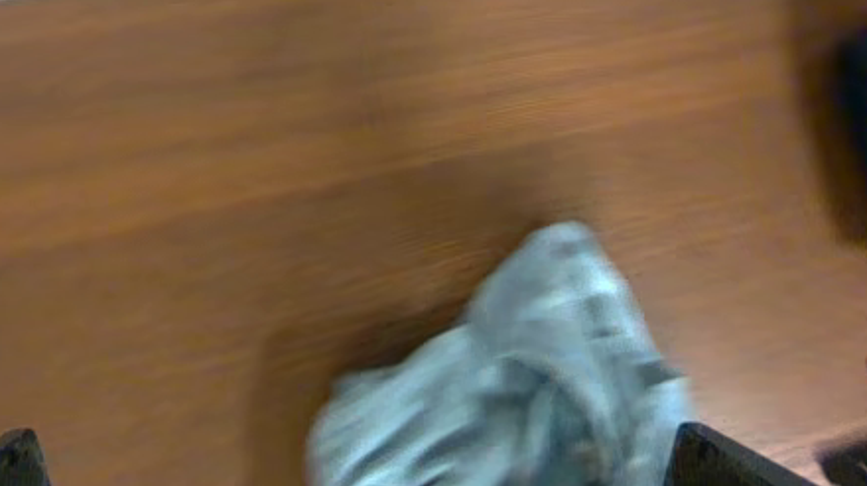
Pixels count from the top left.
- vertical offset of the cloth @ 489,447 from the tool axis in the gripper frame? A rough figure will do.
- The up/down move of the end effector in its own frame that lines it up with the cloth @ 489,447 is 17 centimeters down.
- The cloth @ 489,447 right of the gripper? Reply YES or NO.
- YES
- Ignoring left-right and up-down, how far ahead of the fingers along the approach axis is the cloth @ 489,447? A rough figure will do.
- The fingertips would draw even with the cloth @ 489,447 after a forward move of 18 centimeters.
